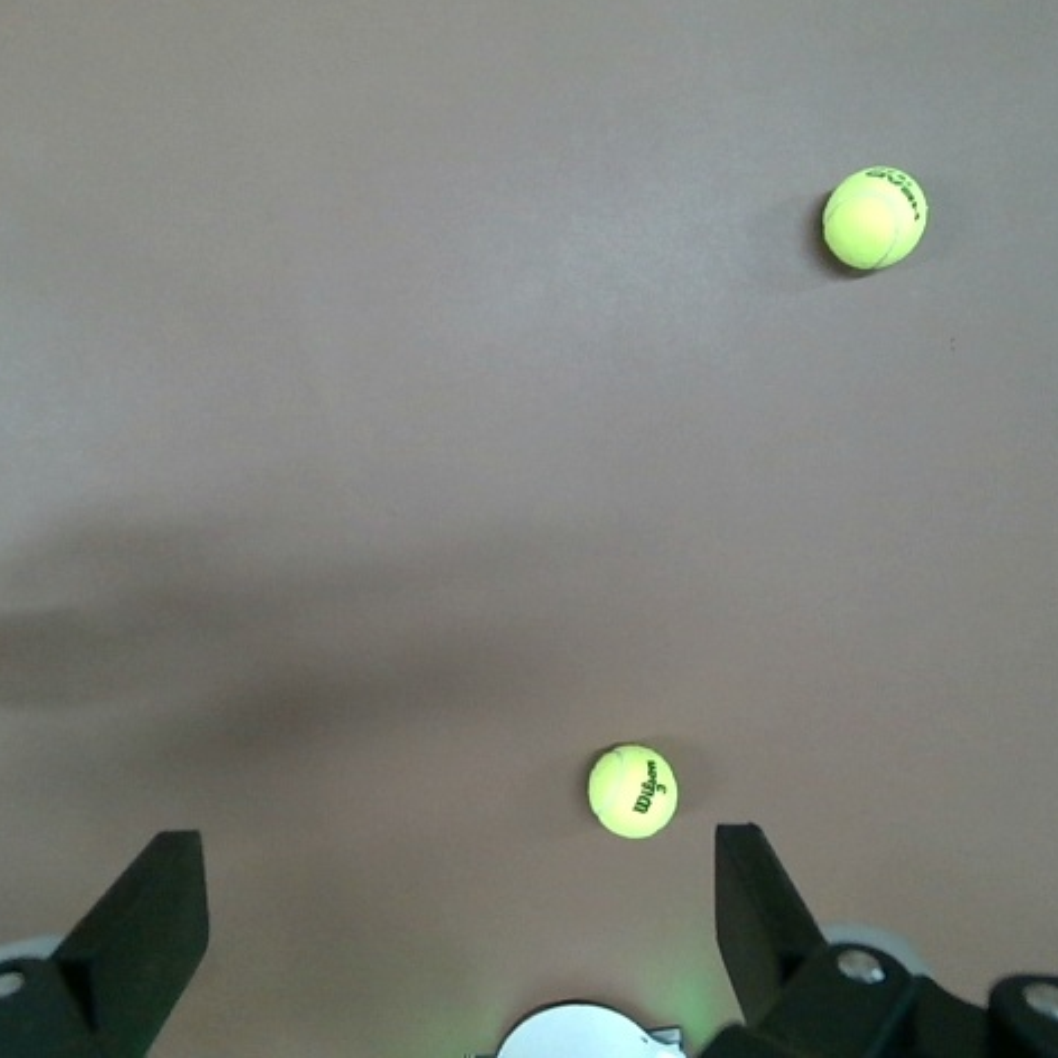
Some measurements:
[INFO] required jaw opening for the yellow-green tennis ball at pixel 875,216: 6.6 cm
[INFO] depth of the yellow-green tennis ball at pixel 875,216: 57.3 cm
